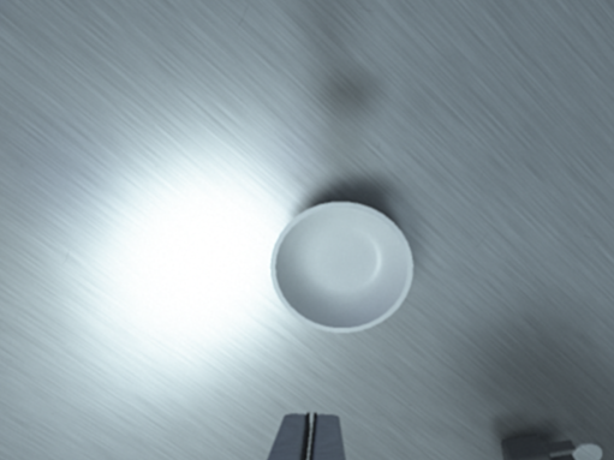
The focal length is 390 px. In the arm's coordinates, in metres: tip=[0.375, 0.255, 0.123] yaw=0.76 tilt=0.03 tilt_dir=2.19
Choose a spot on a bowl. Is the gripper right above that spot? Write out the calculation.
Bowl: pixel (341, 267)
Going straight down, the gripper lands at: (329, 262)
Offset right in the image ≈ 0.008 m
Offset up in the image ≈ -0.003 m
Image right, in the arm's axes = (cos(yaw), sin(yaw)) = (cos(0.76), sin(0.76)) = (0.725, 0.689)
Image up, in the arm's axes = (-sin(yaw), cos(yaw)) = (-0.689, 0.725)
Move = offset right * image right + offset up * image up = 0.008 * (0.725, 0.689) + (-0.003) * (-0.689, 0.725) = (0.008, 0.003) m
Goal = tip + move = (0.375, 0.255) + (0.008, 0.003) = (0.383, 0.258) m
Distance to move = sqrt(0.008^2 + 0.003^2) = 0.009 m
Lined up (within 0.02 m)? 0.009 < 0.02, so yes
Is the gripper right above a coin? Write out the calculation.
Coin: pixel (586, 454)
Going straight down, the gripper lands at: (329, 262)
Offset right in the image ≈ 0.181 m
Offset up in the image ≈ -0.145 m
Image right, in the arm's axes = (cos(yaw), sin(yaw)) = (cos(0.76), sin(0.76)) = (0.725, 0.689)
Image up, in the arm's axes = (-sin(yaw), cos(yaw)) = (-0.689, 0.725)
Move = offset right * image right + offset up * image up = 0.181 * (0.725, 0.689) + (-0.145) * (-0.689, 0.725) = (0.231, 0.020) m
Goal = tip + move = (0.375, 0.255) + (0.231, 0.020) = (0.606, 0.275) m
Distance to move = sqrt(0.231^2 + 0.020^2) = 0.232 m
Lined up (within 0.02 m)? 0.232 >= 0.02, so no
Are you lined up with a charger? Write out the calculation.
Charger: pixel (534, 458)
Going straight down, the gripper lands at: (329, 262)
Offset right in the image ≈ 0.134 m
Offset up in the image ≈ -0.130 m
Image right, in the arm's axes = (cos(yaw), sin(yaw)) = (cos(0.76), sin(0.76)) = (0.725, 0.689)
Image up, in the arm's axes = (-sin(yaw), cos(yaw)) = (-0.689, 0.725)
Move = offset right * image right + offset up * image up = 0.134 * (0.725, 0.689) + (-0.130) * (-0.689, 0.725) = (0.187, -0.002) m
Goal = tip + move = (0.375, 0.255) + (0.187, -0.002) = (0.562, 0.253) m
Distance to move = sqrt(0.187^2 + (-0.002)^2) = 0.187 m
Lined up (within 0.02 m)? 0.187 >= 0.02, so no
